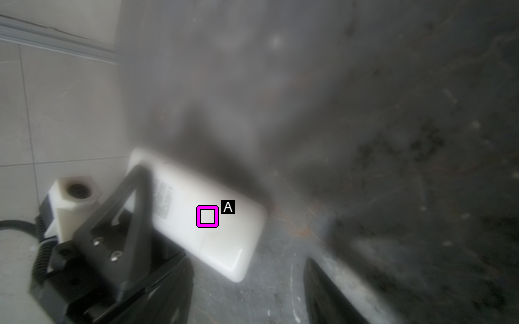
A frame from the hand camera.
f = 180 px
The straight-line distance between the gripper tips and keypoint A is 48 millimeters.
